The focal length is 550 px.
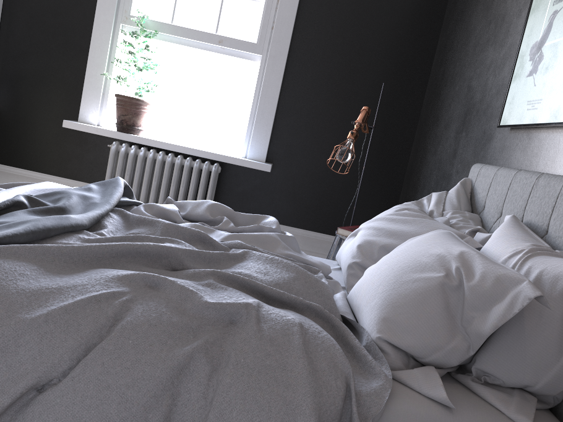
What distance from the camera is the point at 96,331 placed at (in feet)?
4.88

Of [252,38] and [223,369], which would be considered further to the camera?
[252,38]

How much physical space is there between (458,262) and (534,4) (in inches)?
77.6

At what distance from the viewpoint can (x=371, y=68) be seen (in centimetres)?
533

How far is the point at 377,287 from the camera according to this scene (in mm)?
1867

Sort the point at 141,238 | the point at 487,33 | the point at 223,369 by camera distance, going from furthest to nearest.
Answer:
the point at 487,33 → the point at 141,238 → the point at 223,369

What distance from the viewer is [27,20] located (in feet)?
17.5

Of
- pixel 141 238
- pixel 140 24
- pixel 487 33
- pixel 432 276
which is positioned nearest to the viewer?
pixel 432 276

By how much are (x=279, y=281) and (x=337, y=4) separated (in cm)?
400

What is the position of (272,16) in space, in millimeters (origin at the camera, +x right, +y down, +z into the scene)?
(-84, -1833, 5176)

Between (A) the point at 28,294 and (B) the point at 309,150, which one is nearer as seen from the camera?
(A) the point at 28,294

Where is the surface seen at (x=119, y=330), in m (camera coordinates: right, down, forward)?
(-0.44, 0.32, 1.49)

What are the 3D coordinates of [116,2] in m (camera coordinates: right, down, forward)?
(-1.54, -1.94, 5.16)

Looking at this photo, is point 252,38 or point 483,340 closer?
point 483,340

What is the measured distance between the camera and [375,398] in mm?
1492

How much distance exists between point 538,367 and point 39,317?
4.67ft

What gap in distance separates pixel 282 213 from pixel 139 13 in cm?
230

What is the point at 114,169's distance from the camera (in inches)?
206

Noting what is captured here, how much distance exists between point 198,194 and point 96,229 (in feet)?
9.30

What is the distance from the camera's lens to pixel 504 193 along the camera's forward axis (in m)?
2.52

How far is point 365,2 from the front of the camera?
5248 millimetres

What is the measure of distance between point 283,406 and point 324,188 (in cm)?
419

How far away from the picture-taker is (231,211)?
272 cm
